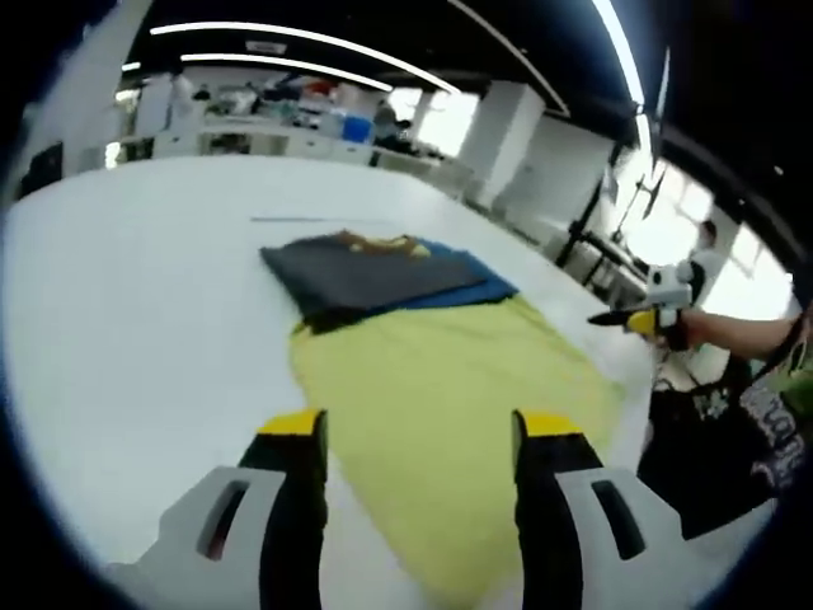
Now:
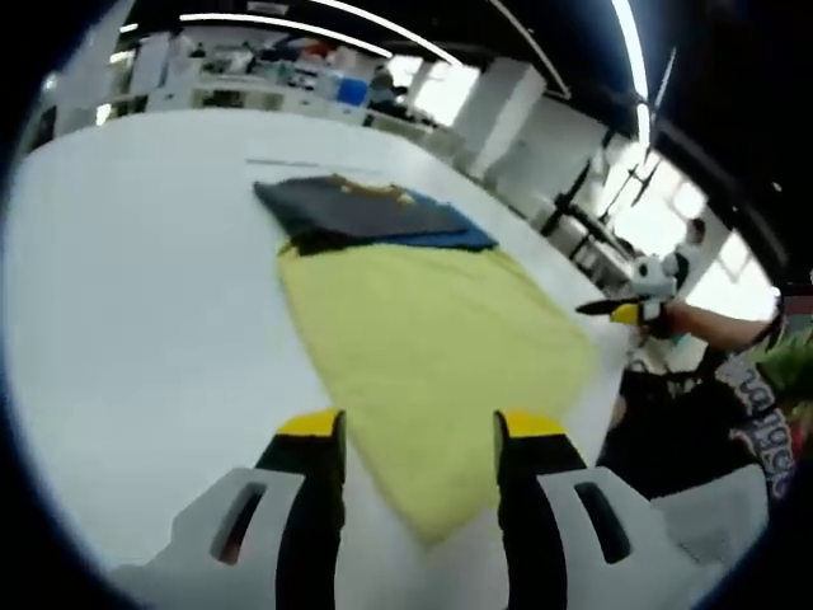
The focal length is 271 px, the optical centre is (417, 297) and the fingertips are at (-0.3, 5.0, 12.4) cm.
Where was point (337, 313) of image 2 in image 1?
[356, 400]
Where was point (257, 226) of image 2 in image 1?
[266, 300]
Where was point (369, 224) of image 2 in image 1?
[383, 289]
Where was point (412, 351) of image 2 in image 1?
[435, 432]
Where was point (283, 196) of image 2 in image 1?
[292, 263]
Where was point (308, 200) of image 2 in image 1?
[317, 267]
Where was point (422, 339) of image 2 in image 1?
[445, 418]
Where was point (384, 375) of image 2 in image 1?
[405, 460]
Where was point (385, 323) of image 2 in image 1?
[406, 405]
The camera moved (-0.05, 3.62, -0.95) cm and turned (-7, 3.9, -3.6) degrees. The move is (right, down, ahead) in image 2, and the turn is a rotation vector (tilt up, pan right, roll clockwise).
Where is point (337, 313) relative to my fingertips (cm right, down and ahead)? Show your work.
Match in image 1: (356, 400)
Lens distortion: too large to triangulate
Estimated depth ≈ 19.3 cm
Right of the camera ≈ -5.9 cm
Down from the camera ≈ 1.1 cm
From the fingertips = (right, down, depth) − fingertips = (-5.9, 1.1, 19.3) − (-0.3, 5.0, 12.4) = (-5.6, -3.9, 6.9) cm
If I closed now, would that point be between the fingertips? no
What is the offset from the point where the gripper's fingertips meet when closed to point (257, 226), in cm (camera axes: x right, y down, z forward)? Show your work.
Match in image 1: (266, 300)
Lens distortion: too large to triangulate
Estimated depth ≈ 22.4 cm
Right of the camera ≈ -15.7 cm
Down from the camera ≈ -6.9 cm
From the fingertips = (right, down, depth) − fingertips = (-15.7, -6.9, 22.4) − (-0.3, 5.0, 12.4) = (-15.4, -11.9, 10.0) cm
If I closed now, would that point be between the fingertips? no
